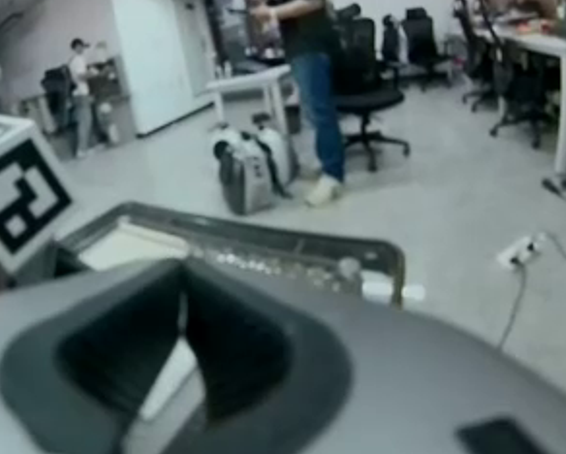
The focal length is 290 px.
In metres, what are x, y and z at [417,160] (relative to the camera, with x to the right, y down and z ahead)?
(0.979, -0.420, 2.117)

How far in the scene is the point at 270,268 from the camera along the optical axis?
49.3cm

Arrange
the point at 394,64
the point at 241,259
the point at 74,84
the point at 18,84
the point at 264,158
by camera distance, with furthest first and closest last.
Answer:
1. the point at 18,84
2. the point at 74,84
3. the point at 394,64
4. the point at 264,158
5. the point at 241,259

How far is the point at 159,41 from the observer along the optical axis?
141.41 inches

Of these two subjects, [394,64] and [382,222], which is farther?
[394,64]

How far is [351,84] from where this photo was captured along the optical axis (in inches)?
84.05

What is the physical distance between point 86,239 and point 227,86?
177.0 centimetres

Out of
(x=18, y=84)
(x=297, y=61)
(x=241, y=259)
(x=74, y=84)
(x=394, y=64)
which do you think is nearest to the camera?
(x=241, y=259)

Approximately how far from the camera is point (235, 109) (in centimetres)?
430.3

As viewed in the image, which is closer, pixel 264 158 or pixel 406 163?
pixel 264 158

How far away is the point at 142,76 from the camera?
343.1 cm

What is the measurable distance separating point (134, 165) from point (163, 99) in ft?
5.932

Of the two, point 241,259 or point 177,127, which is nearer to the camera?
point 241,259

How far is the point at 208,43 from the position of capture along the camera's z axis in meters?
4.780

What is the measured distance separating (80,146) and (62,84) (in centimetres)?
110.4

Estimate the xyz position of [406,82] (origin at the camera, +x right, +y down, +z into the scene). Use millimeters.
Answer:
(2015, -2033, 4211)

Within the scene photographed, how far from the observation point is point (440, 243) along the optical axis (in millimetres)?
1426

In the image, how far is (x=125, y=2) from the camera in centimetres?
275.6

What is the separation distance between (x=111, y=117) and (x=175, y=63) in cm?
160.0

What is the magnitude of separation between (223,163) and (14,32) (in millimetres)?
5687

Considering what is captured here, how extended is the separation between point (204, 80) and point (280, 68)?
3.489 meters

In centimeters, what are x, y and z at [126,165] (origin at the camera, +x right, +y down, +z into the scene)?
(-163.0, -57.3, 275.4)

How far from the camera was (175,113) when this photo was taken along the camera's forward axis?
14.029ft
